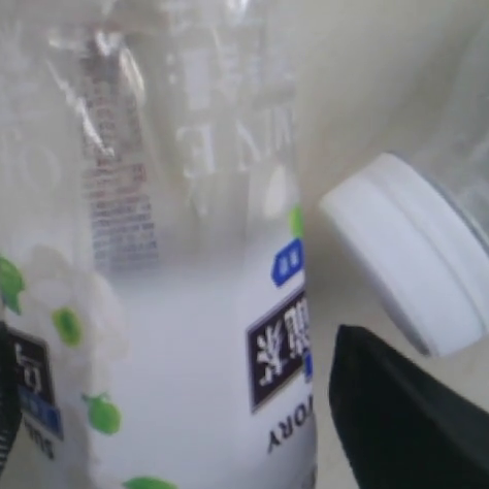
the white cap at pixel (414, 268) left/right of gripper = Right
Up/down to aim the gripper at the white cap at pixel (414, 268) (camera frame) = Up
